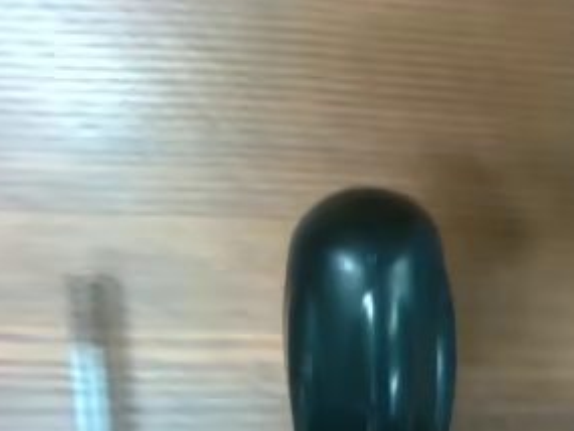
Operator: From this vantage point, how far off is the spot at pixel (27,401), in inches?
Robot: 6.0 inches.
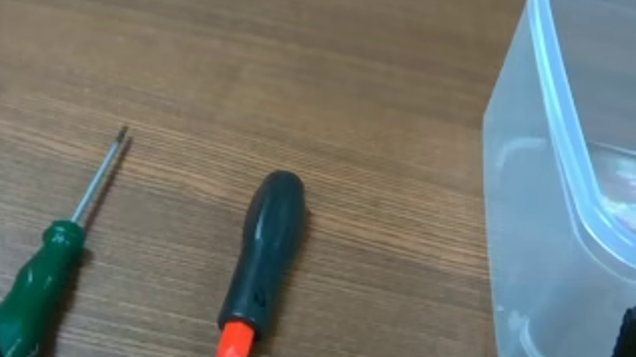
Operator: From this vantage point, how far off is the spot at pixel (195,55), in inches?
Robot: 14.1 inches.
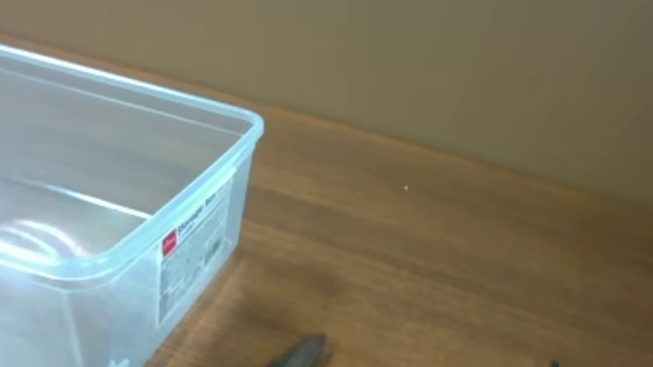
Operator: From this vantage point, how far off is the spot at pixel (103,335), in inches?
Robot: 9.6 inches.
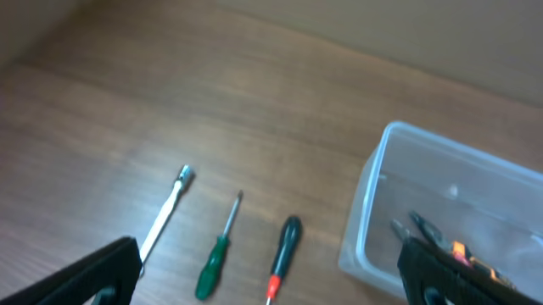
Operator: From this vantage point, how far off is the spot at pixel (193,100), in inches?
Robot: 17.4 inches.
